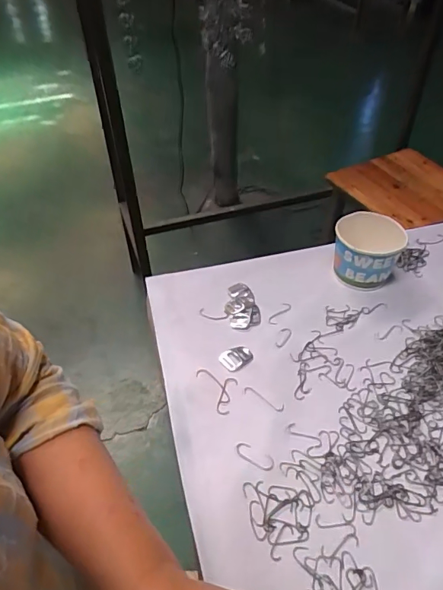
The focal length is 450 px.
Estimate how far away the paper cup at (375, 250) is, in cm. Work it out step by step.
Opposite edges: (369, 211), (369, 289)
Real size ≈ 11.1 cm
Size in the image = 289 - 211 = 78 px
Distance = focal length * real size / size in the image = 450 * 11.1 / 78 = 64.0 cm
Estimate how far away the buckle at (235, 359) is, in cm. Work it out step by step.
Opposite edges: (224, 367), (248, 348)
Real size ≈ 3.7 cm
Size in the image = sqrt((248 - 224)^2 + (367 - 348)^2) = 31 px
Distance = focal length * real size / size in the image = 450 * 3.7 / 31 = 53.7 cm
